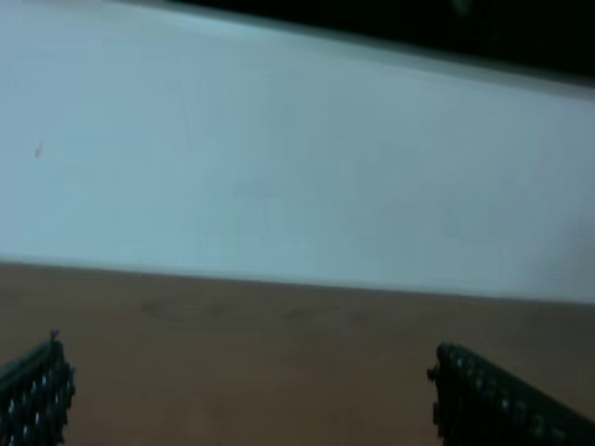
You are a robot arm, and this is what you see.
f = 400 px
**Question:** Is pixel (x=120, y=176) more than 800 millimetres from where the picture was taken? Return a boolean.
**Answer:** False

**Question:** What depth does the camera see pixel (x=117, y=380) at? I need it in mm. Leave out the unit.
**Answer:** 373

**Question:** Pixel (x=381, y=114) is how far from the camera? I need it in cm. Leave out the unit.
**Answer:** 61.5

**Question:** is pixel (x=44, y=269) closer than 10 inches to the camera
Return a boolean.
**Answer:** False

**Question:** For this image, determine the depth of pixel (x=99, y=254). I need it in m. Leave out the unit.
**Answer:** 0.582

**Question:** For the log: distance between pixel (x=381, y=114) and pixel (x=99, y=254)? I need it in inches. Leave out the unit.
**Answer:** 18.6

